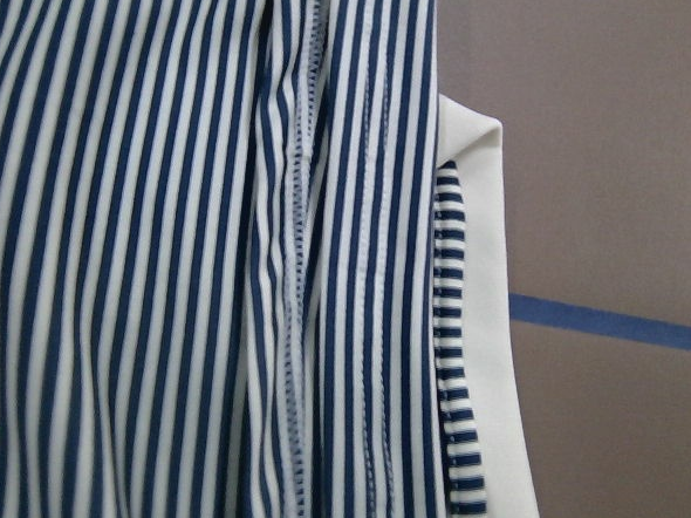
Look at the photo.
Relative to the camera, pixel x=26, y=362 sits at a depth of 0.136 metres.
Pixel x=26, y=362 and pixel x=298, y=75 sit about 0.114 metres from each other.
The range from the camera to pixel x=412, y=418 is 0.160 metres.
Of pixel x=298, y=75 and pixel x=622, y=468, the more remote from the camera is pixel x=622, y=468.
